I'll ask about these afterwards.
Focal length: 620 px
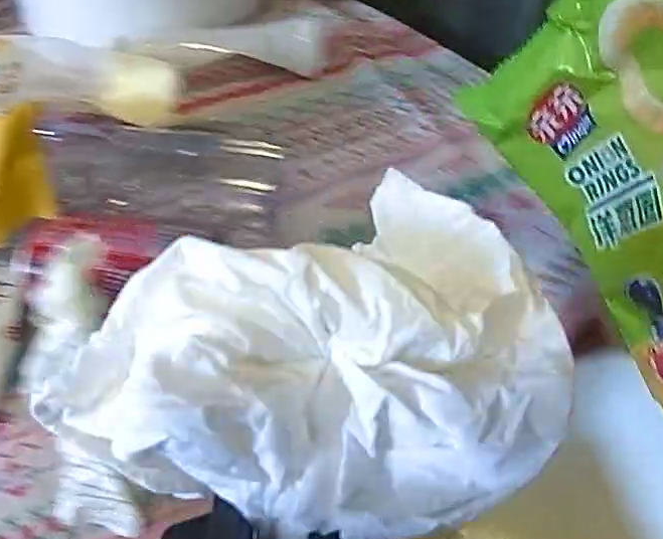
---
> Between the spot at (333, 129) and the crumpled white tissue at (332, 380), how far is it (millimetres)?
327 millimetres
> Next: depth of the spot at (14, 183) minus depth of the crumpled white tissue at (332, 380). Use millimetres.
154 millimetres
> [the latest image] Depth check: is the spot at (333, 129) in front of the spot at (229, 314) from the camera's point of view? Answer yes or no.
no
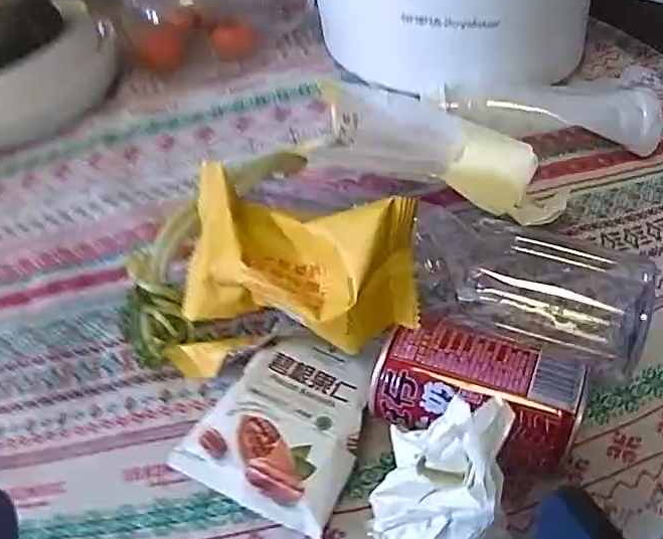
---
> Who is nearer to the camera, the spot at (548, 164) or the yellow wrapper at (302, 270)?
the yellow wrapper at (302, 270)
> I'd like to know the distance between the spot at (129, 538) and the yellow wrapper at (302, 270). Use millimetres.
138 millimetres
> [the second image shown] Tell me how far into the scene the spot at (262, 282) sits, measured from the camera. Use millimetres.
243 millimetres
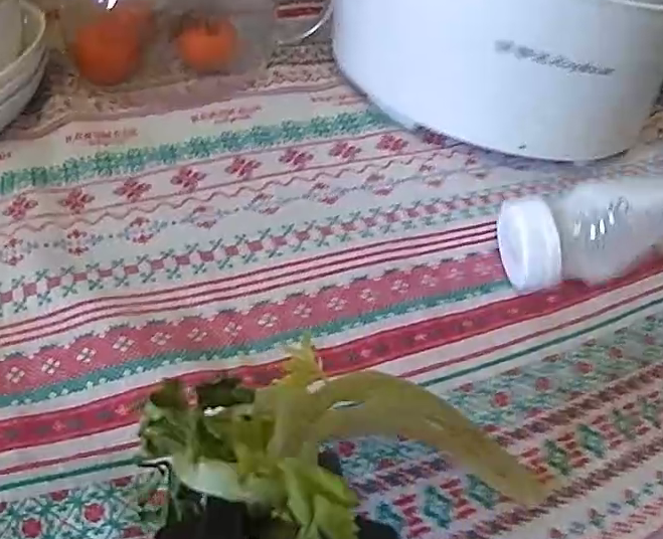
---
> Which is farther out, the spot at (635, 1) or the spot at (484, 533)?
the spot at (635, 1)
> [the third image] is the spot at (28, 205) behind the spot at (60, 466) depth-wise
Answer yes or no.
yes
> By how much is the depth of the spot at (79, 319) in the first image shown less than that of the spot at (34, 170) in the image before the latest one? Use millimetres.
224 millimetres
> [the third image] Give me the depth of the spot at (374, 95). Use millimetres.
339 millimetres
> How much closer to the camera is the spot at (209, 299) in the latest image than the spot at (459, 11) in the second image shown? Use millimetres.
120 millimetres
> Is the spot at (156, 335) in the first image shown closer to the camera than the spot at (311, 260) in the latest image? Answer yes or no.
yes
